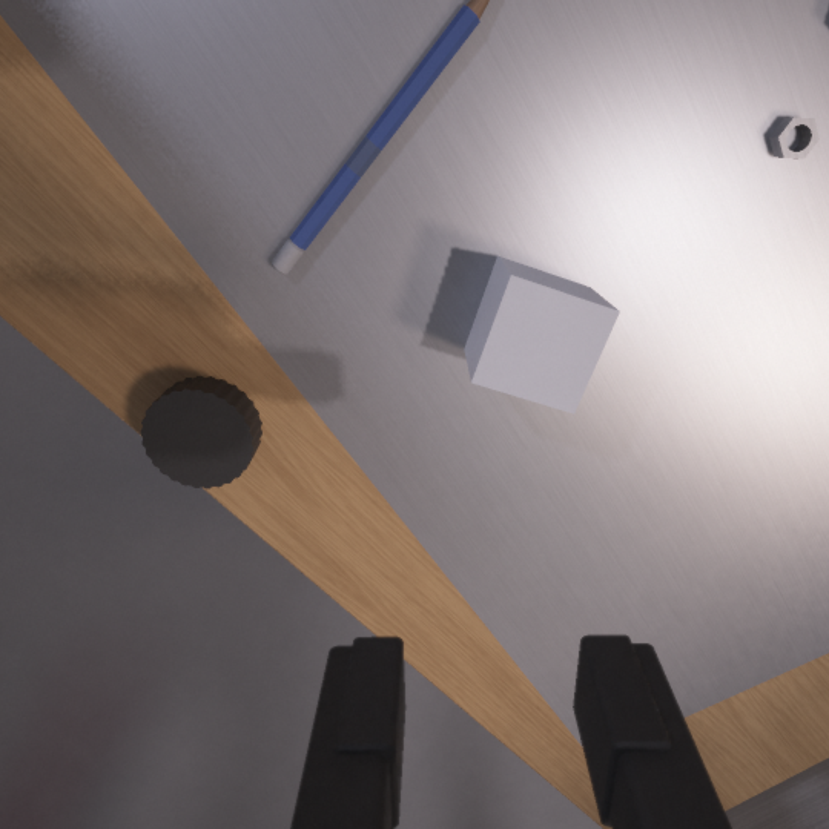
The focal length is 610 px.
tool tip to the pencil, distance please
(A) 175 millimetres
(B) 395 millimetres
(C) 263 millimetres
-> A
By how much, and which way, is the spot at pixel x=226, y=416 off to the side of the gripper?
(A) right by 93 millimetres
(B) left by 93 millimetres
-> B
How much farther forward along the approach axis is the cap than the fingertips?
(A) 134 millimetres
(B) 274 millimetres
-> A
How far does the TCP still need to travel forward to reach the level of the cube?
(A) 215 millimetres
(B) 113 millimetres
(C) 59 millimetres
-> B
